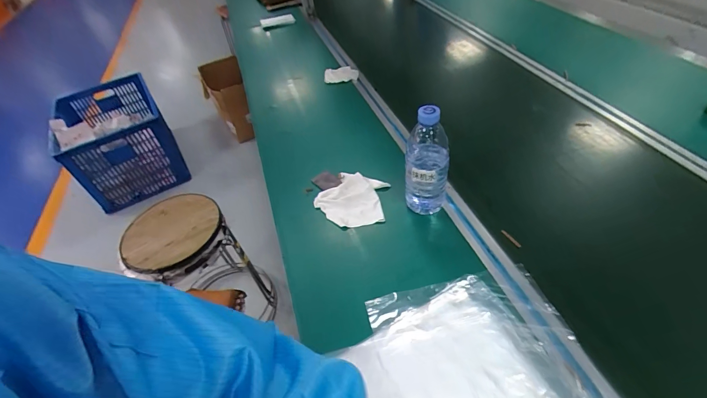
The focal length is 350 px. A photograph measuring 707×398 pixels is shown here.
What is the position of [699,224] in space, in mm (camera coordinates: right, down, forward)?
(776, 58, 794)

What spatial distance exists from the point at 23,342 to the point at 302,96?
1.045 meters

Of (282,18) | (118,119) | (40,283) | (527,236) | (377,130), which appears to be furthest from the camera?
(118,119)

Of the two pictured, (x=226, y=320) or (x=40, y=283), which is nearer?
(x=40, y=283)

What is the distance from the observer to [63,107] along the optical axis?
6.689 feet

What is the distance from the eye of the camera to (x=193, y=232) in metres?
1.011

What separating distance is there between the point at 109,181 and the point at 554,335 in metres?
1.904

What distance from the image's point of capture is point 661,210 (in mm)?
822

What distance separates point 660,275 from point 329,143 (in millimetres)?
1023

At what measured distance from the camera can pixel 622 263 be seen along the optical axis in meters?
0.896

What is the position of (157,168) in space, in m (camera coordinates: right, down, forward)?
(-0.986, -0.154, 1.781)

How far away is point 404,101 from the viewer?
1.421 metres

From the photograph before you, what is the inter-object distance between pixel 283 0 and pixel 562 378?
142.8 cm

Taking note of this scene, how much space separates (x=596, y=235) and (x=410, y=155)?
0.643m

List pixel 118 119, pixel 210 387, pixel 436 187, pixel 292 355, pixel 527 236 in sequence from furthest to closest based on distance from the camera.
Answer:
pixel 118 119
pixel 527 236
pixel 436 187
pixel 292 355
pixel 210 387

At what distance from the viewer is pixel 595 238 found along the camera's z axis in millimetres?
911

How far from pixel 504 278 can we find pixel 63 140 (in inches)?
76.10

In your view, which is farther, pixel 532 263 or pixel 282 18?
pixel 282 18

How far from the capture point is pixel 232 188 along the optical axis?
6.579 ft

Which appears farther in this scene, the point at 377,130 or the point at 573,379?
the point at 377,130

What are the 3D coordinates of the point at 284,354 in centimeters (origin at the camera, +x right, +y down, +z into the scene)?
(-7.1, 16.0, 36.6)

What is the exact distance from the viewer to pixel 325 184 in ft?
2.319

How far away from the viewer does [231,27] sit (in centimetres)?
204.9
